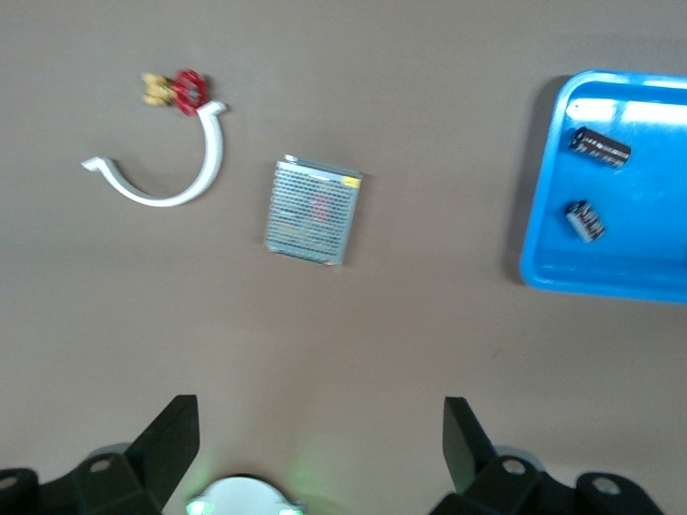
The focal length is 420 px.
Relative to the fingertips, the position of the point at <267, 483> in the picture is lower.
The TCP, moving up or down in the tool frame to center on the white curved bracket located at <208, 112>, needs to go 21 cm up.
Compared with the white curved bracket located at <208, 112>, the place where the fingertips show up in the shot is lower.
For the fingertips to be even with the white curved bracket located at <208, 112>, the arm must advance 36 cm.
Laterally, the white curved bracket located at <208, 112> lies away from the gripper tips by 16 cm left.
